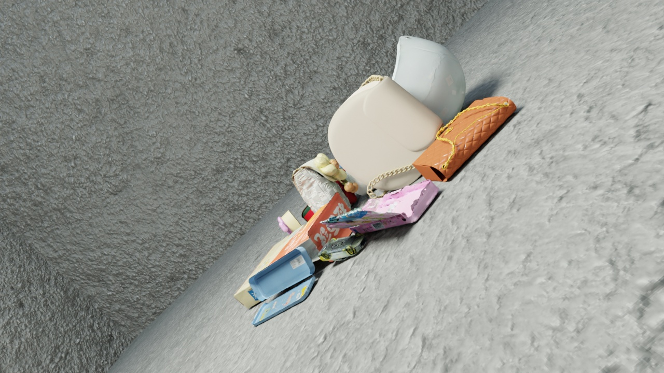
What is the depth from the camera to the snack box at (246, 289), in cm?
121.5
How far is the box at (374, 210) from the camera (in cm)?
85.0
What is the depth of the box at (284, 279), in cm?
98.5
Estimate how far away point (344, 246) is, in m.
0.88
